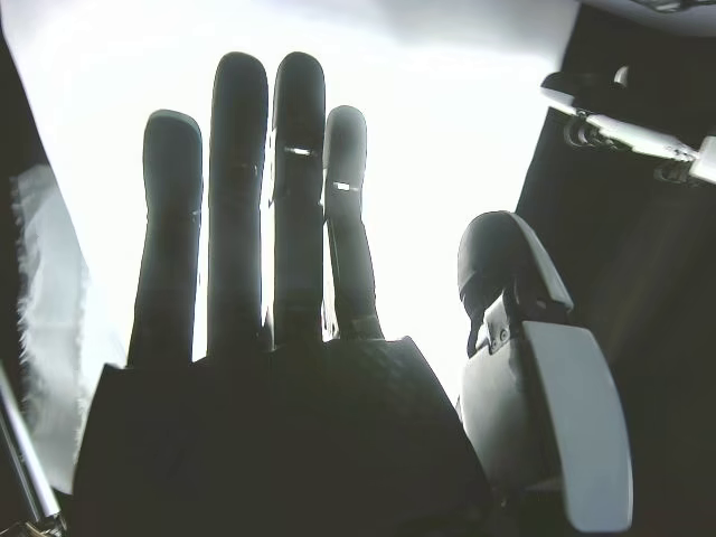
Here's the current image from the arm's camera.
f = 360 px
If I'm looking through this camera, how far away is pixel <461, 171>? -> 18.3 in
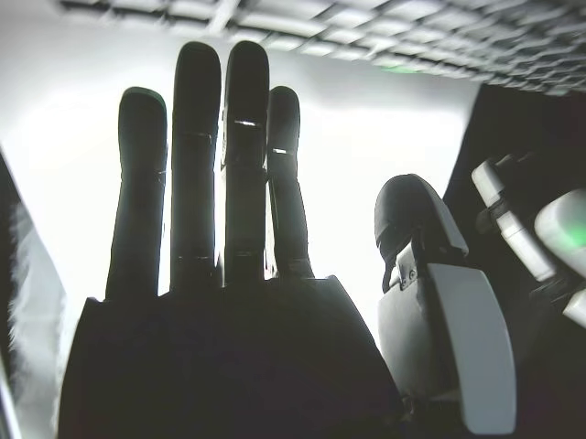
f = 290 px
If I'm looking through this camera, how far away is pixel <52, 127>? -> 10.0 in
